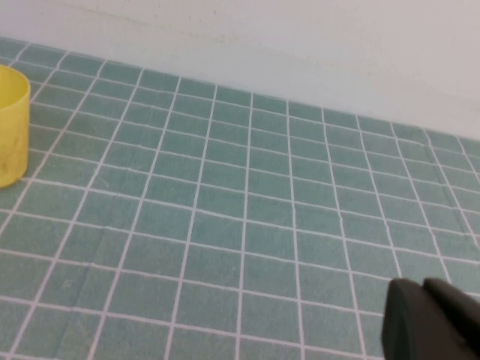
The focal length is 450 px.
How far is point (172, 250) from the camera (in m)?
0.399
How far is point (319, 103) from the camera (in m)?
0.662
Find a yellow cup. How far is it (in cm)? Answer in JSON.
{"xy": [11, 124], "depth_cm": 36.4}
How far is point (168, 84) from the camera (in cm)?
61.2
